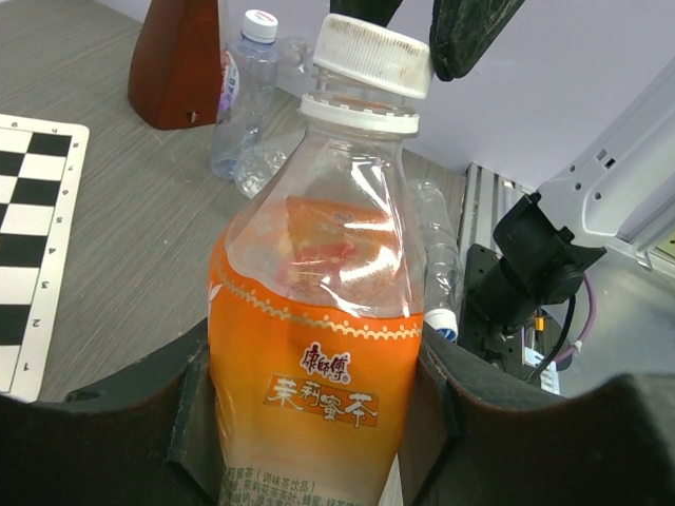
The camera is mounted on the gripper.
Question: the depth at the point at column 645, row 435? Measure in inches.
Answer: 1.4 in

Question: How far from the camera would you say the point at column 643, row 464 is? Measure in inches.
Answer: 1.4 in

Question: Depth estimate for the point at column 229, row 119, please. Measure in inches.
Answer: 18.4 in

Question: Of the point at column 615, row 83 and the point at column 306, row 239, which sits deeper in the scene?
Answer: the point at column 615, row 83

